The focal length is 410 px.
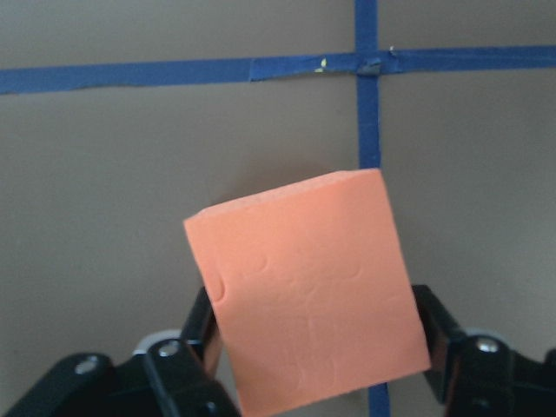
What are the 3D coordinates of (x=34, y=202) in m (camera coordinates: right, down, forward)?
(-0.104, -0.002, 0.167)

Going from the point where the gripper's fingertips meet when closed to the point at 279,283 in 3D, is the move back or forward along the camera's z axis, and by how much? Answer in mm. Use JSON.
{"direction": "back", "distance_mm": 45}

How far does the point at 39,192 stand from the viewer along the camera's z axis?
16.7 cm

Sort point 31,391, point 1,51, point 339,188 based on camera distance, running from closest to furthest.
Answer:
point 31,391
point 339,188
point 1,51

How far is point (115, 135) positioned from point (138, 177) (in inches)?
0.77

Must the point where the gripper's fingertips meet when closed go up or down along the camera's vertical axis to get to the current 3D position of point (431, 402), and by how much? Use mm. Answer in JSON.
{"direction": "down", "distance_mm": 52}

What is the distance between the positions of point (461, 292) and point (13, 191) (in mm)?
198

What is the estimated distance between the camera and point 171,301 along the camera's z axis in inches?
6.87

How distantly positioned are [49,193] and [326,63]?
0.127m

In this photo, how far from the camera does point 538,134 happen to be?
18.3cm

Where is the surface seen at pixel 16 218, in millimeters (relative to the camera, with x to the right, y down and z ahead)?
(-111, 5, 167)

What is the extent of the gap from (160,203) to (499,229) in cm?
15.1

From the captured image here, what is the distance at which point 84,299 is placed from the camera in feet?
0.563

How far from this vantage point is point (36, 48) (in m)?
0.163

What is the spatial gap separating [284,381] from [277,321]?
0.059ft

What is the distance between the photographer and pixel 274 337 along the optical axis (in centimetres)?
11.5

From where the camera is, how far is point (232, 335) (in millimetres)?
114

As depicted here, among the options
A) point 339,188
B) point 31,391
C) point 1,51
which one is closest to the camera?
point 31,391

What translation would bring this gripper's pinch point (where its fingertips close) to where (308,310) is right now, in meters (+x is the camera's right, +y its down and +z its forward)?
(-0.005, -0.009, -0.043)

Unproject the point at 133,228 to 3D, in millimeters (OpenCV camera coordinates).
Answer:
(-64, 9, 171)

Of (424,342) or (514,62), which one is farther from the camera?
(514,62)

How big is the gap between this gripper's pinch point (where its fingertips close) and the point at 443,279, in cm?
6.5

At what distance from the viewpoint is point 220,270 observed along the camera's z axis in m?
0.113

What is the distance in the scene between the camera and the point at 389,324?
0.119 metres

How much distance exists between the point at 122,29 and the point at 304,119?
0.273ft

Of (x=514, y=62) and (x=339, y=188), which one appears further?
(x=514, y=62)
